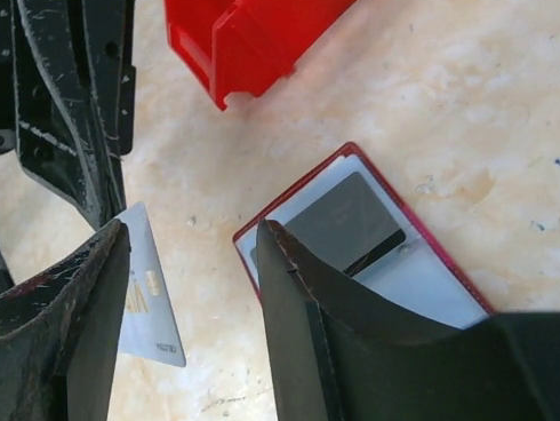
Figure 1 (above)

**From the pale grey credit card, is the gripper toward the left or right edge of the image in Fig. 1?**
Right.

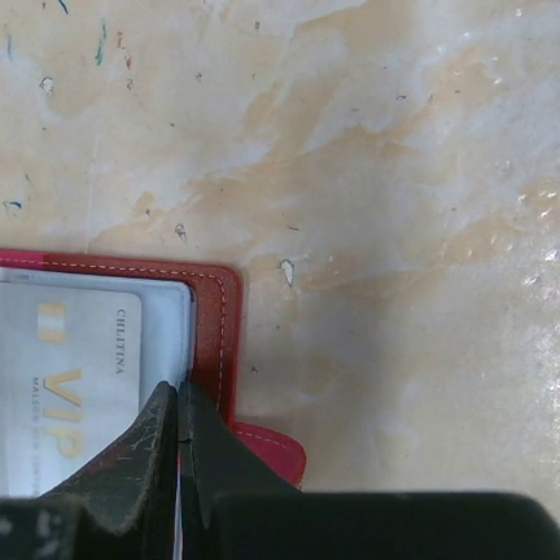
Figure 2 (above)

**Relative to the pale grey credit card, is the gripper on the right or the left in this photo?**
Right.

